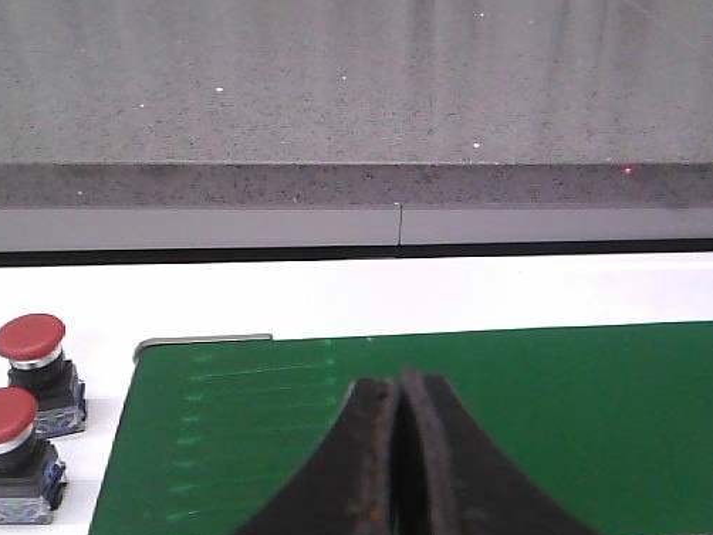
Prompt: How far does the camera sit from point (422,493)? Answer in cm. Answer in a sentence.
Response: The estimated depth of point (422,493) from the camera is 8.7 cm.

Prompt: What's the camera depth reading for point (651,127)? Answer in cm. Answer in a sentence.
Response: The camera's distance to point (651,127) comes out to 62.8 cm.

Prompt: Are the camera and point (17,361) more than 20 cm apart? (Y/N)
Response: Y.

